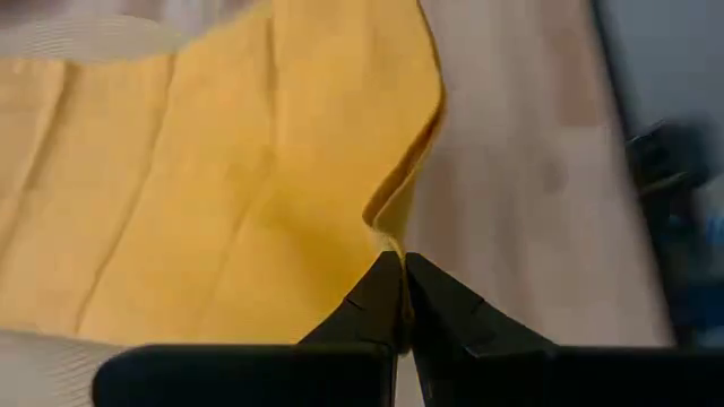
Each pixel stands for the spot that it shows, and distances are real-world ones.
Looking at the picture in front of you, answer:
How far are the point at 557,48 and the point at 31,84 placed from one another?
1.603 ft

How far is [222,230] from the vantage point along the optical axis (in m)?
0.27

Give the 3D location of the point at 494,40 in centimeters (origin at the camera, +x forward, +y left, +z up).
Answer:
(35.6, -12.8, 16.4)

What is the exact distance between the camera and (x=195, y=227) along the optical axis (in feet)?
0.91

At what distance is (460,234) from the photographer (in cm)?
29.5

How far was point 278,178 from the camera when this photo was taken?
26.6 centimetres

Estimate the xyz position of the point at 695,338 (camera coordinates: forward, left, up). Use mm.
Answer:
(274, -250, -100)

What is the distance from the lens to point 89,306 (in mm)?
267

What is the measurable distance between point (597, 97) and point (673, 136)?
0.237 feet

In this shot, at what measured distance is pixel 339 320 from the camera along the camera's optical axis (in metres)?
0.07

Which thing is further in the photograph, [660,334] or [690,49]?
[690,49]

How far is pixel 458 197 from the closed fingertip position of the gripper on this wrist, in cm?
20.8

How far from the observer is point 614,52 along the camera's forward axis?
0.35 metres

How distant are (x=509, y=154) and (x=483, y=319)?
0.28 metres

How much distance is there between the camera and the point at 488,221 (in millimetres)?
299

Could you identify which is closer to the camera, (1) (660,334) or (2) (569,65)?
(1) (660,334)

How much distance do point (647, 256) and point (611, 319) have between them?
2.48 inches

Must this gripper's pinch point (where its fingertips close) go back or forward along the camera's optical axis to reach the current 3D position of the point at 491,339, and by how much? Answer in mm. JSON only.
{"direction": "back", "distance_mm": 51}

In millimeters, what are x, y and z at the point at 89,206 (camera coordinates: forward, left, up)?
(291, 221, 1)

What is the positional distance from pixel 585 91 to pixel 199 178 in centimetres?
35.2

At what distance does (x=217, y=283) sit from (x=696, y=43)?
1.595 feet

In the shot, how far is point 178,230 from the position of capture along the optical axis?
11.03 inches

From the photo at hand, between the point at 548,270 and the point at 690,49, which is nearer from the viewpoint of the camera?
the point at 548,270

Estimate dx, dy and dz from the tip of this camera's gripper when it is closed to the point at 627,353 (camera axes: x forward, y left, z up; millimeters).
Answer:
(-75, -15, 5)

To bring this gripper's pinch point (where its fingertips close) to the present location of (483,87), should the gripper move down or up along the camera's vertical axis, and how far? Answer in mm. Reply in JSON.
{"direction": "up", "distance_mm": 130}
